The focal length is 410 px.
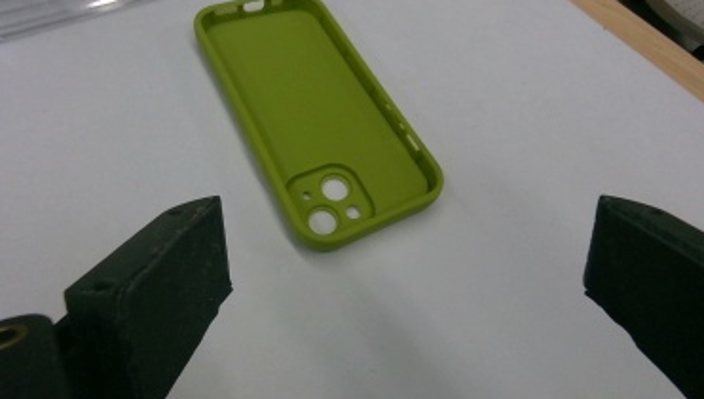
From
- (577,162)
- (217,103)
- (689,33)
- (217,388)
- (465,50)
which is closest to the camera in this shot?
(217,388)

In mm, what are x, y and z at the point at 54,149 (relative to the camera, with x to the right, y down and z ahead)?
(-129, -22, 182)

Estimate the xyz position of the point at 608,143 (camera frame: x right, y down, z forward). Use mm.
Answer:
(158, -35, 245)

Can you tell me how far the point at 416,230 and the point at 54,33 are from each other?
8.20 inches

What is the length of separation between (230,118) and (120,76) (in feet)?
0.191

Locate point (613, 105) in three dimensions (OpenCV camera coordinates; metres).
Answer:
(0.175, -0.063, 0.264)

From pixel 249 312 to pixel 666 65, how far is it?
0.383m

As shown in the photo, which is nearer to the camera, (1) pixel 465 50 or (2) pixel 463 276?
(2) pixel 463 276

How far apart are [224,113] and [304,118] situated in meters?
0.039

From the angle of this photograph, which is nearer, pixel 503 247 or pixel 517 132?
pixel 503 247

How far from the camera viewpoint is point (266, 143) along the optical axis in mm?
202

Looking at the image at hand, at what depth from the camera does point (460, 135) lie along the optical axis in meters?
0.227

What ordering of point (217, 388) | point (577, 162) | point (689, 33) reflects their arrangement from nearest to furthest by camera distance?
point (217, 388), point (577, 162), point (689, 33)

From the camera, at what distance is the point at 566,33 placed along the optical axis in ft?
0.969

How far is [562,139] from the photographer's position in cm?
24.0

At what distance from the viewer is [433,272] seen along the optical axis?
0.605ft

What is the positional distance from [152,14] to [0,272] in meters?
0.151

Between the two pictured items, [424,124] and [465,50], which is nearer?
[424,124]

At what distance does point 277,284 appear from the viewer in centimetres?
17.1

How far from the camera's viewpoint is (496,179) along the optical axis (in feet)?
0.710

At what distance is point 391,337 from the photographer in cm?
16.8

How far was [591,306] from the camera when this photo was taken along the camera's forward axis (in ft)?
0.622

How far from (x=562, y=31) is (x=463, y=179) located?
0.172 meters
